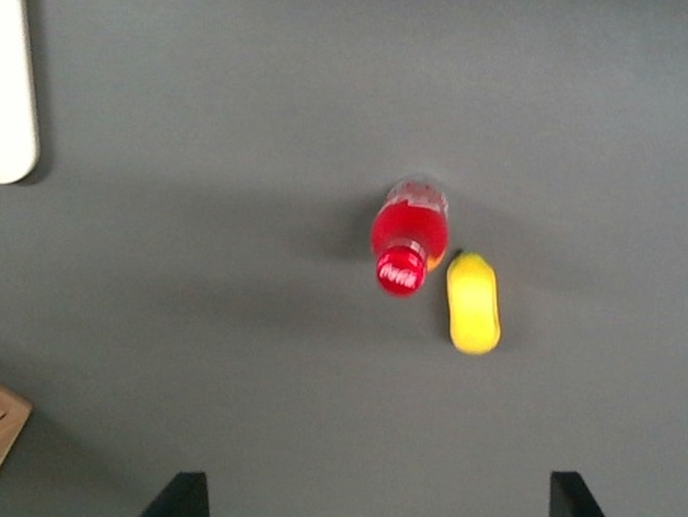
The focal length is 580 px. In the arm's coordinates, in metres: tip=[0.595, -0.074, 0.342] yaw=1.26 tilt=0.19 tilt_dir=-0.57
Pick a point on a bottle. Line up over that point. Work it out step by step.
Bottle: pixel (410, 229)
Where the gripper would land: (408, 276)
Offset right in the image ≈ 0.000 m
Offset up in the image ≈ 0.020 m
Image right, in the arm's axes = (cos(yaw), sin(yaw)) = (cos(1.26), sin(1.26)) = (0.306, 0.952)
Image up, in the arm's axes = (-sin(yaw), cos(yaw)) = (-0.952, 0.306)
Move = offset right × image right + offset up × image up = 0.000 × (0.306, 0.952) + 0.020 × (-0.952, 0.306) = (-0.019, 0.006) m
Goal = tip + move = (0.595, -0.074) + (-0.019, 0.006) = (0.576, -0.068) m
Length of the move = √((-0.019)² + 0.006²) = 0.01992 m
Already lined up (within 0.02 m)? 0.01992 < 0.02, so yes
